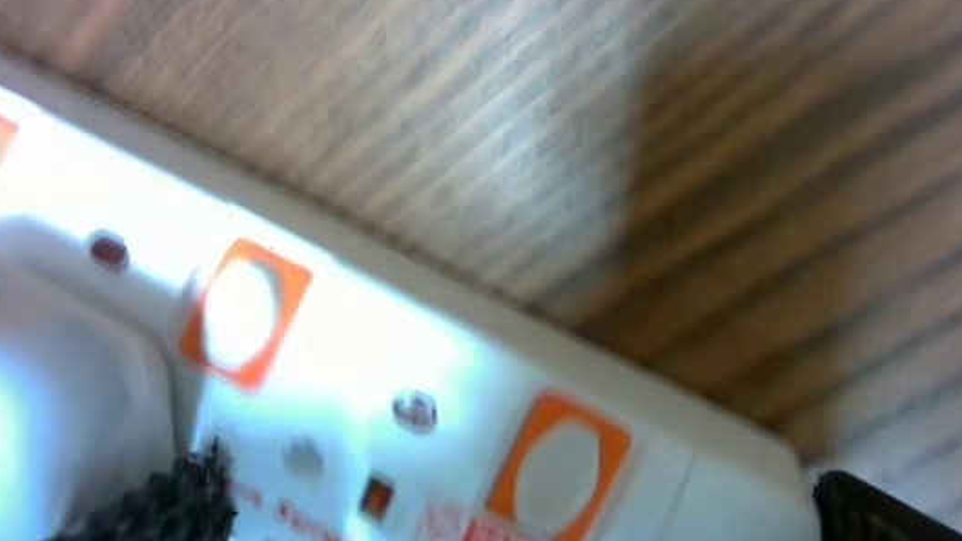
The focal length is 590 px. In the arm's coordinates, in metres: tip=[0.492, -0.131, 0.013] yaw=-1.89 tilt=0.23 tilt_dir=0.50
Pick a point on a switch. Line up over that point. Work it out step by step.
Switch: pixel (560, 472)
Going straight down, the gripper lands at: (525, 500)
Gap right in the picture ≈ 0.006 m
Gap up in the picture ≈ 0.009 m
Picture right, in the arm's axes = (cos(yaw), sin(yaw)) = (cos(-1.89), sin(-1.89)) = (-0.314, -0.949)
Picture up, in the arm's axes = (-sin(yaw), cos(yaw)) = (0.949, -0.314)
Move = gap right · picture right + gap up · picture up = 0.006 · (-0.314, -0.949) + 0.009 · (0.949, -0.314) = (0.007, -0.009) m
New position = tip + move = (0.492, -0.131) + (0.007, -0.009) = (0.499, -0.140) m
Length of the move = √(0.007² + (-0.009)²) = 0.011 m
Lined up to begin with (within 0.02 m)? 0.011 < 0.02, so yes
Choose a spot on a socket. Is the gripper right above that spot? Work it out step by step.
Socket: pixel (368, 368)
Going straight down, the gripper lands at: (525, 500)
Gap right in the picture ≈ -0.021 m
Gap up in the picture ≈ 0.023 m
Picture right, in the arm's axes = (cos(yaw), sin(yaw)) = (cos(-1.89), sin(-1.89)) = (-0.314, -0.949)
Picture up, in the arm's axes = (-sin(yaw), cos(yaw)) = (0.949, -0.314)
Move = gap right · picture right + gap up · picture up = -0.021 · (-0.314, -0.949) + 0.023 · (0.949, -0.314) = (0.028, 0.013) m
New position = tip + move = (0.492, -0.131) + (0.028, 0.013) = (0.520, -0.118) m
Length of the move = √(0.028² + 0.013²) = 0.031 m
Lined up (within 0.02 m)? 0.031 ≥ 0.02, so no
